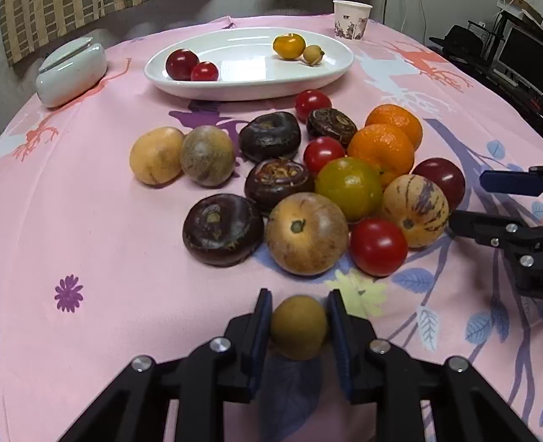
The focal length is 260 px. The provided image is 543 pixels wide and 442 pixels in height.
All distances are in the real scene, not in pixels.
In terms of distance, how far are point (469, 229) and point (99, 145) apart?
307mm

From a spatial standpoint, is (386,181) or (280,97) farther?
(280,97)

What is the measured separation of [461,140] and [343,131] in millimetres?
153

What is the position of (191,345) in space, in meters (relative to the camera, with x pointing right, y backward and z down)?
(-0.041, -0.114, 0.060)

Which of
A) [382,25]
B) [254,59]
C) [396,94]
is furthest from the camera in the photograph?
[382,25]

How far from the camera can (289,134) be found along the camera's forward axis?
0.174 meters

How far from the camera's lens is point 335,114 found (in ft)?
0.625

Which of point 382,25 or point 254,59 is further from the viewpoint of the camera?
point 382,25

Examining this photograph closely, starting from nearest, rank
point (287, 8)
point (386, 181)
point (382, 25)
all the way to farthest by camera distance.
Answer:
point (386, 181) < point (382, 25) < point (287, 8)

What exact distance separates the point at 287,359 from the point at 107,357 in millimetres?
96

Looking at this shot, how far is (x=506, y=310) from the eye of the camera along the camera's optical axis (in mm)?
111

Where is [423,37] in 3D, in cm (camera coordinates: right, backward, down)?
(76.6, -95.8, -98.6)

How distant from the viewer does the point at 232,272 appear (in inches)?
5.44

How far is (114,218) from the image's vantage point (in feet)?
0.524

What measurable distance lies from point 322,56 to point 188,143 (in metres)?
0.240

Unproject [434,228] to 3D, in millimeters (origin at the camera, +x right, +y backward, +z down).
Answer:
(87, -121, 3)

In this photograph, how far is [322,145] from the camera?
0.548 ft

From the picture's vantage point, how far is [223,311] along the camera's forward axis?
0.125 meters

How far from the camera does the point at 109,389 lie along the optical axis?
2.09 inches

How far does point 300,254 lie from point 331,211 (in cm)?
2.4

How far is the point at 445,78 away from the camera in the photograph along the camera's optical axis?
1.005 feet

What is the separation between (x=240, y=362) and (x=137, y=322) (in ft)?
0.256

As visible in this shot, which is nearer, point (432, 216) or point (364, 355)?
point (364, 355)
